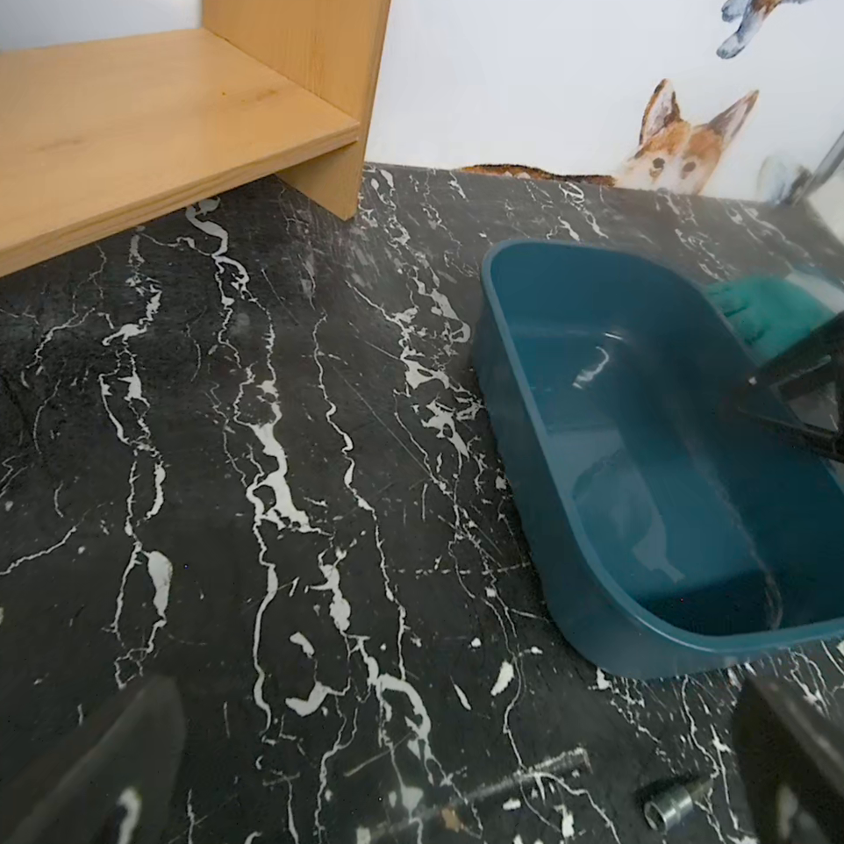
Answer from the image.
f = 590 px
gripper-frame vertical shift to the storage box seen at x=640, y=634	down by 98 millimetres
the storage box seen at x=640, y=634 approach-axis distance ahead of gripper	97 millimetres
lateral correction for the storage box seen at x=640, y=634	right by 69 millimetres
